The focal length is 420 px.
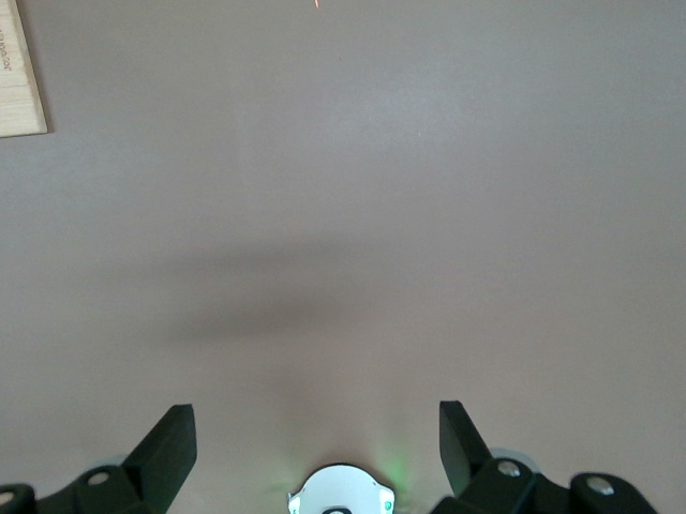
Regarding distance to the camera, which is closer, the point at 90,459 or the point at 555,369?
the point at 555,369

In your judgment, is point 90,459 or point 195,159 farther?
point 90,459

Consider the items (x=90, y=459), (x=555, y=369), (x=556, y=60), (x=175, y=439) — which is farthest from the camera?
(x=90, y=459)

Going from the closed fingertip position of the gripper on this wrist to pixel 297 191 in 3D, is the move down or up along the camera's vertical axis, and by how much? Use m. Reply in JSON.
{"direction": "up", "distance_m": 0.161}

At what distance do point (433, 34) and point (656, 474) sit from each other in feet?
2.705

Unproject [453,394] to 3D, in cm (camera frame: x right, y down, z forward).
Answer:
(18.2, 22.9, 69.5)

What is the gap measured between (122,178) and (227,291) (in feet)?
0.765

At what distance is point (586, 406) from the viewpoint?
0.695 m

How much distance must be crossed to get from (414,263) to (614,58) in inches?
15.85

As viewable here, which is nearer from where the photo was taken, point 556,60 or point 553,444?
point 556,60

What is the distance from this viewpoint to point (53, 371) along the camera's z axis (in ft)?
2.286

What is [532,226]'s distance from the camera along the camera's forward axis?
630mm

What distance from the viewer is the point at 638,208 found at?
0.622m

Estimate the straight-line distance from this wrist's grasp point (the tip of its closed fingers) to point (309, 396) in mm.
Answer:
567

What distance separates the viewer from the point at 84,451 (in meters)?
0.732

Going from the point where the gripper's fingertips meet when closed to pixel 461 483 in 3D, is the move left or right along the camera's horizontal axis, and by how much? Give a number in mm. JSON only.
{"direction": "right", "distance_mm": 45}

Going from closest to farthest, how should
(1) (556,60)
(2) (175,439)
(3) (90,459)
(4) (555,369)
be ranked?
(2) (175,439) < (1) (556,60) < (4) (555,369) < (3) (90,459)

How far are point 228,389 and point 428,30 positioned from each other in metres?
0.636

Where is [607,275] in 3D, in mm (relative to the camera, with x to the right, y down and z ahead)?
(410, 27, 645)

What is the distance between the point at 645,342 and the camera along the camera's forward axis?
26.30 inches

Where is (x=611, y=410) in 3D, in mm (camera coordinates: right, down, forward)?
(451, 258, 696)

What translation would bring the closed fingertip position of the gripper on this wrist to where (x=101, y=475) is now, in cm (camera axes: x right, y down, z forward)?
(-5.1, -0.5, -6.0)

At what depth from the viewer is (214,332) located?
0.677m

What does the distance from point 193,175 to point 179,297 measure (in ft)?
0.644

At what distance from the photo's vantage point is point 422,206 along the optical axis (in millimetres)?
627

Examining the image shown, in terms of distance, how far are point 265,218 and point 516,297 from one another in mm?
412

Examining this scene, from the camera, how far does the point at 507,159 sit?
609 millimetres
